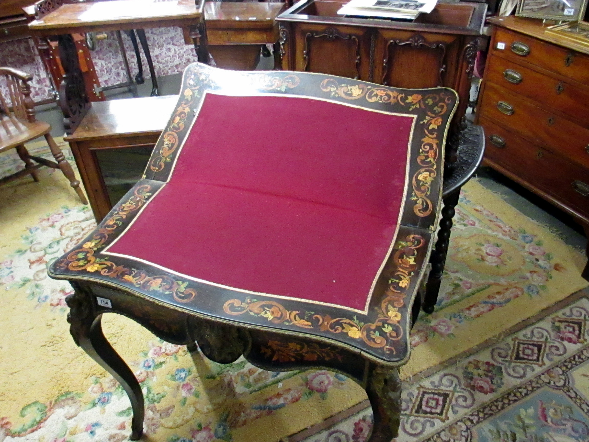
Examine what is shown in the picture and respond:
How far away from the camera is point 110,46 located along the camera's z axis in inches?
164

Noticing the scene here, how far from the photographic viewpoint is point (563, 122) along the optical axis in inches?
83.4

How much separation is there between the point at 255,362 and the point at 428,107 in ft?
2.78

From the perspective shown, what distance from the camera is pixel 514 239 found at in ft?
7.50

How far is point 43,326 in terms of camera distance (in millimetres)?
1935

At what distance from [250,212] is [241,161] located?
209mm

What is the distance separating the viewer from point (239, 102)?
1.47m

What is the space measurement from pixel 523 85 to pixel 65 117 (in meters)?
2.22

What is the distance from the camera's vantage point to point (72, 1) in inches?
99.0

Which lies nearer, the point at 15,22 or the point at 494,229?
the point at 494,229

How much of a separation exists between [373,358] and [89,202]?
2.18 metres

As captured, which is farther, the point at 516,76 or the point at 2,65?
the point at 2,65

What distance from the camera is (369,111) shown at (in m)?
1.36

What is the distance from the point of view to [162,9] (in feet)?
6.68

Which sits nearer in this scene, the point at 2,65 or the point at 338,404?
the point at 338,404

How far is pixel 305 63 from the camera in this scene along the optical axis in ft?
6.06

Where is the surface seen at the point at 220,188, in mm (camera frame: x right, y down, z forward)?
(-223, -97, 1367)

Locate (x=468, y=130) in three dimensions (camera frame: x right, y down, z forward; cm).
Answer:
(65, -34, 170)

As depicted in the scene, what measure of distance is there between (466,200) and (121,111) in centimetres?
193

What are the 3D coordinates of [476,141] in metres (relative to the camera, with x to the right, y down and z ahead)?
(0.65, -0.28, 1.63)

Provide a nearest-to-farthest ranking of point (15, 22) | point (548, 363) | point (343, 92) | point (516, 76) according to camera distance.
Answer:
point (343, 92)
point (548, 363)
point (516, 76)
point (15, 22)

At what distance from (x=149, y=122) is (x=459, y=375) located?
1773 millimetres

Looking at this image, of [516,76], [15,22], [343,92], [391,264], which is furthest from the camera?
[15,22]
